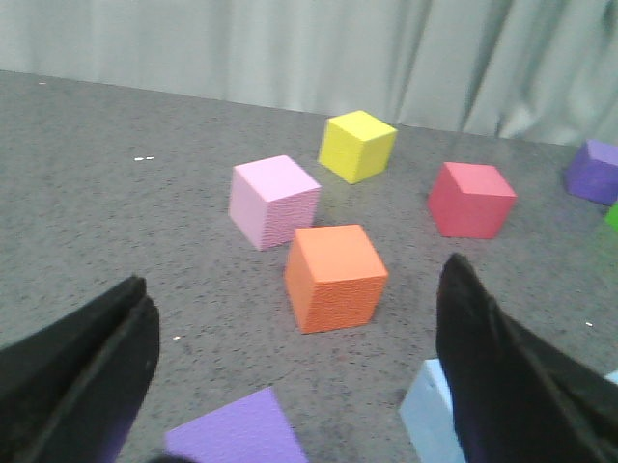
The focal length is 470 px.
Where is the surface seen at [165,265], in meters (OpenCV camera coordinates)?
(-0.124, 0.048, 0.409)

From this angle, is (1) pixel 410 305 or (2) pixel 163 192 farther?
(2) pixel 163 192

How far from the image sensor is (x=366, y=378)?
35.3cm

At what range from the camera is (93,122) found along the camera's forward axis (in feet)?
1.88

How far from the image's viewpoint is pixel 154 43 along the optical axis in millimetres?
633

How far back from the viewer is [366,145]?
1.748 feet

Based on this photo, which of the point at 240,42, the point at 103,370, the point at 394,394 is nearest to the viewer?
the point at 103,370

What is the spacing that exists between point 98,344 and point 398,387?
309mm

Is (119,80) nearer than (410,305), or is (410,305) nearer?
(410,305)

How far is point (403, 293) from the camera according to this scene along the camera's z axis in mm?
430

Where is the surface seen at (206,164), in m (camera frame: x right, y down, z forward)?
(-0.119, -0.053, 0.543)

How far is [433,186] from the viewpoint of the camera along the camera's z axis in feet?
1.94

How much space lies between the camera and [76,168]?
49.8cm

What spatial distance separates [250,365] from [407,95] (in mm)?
481

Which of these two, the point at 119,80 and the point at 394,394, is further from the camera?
the point at 119,80

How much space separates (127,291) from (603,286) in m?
0.53

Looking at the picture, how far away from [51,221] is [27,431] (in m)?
0.41

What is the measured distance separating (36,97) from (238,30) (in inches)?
10.57

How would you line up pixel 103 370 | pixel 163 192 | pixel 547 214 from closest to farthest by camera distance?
pixel 103 370 → pixel 163 192 → pixel 547 214

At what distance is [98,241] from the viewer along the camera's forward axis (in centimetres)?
41.8

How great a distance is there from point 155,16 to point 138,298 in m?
0.60

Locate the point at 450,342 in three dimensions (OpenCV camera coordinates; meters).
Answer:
(0.030, 0.029, 0.103)

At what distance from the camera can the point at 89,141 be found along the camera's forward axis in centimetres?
54.1
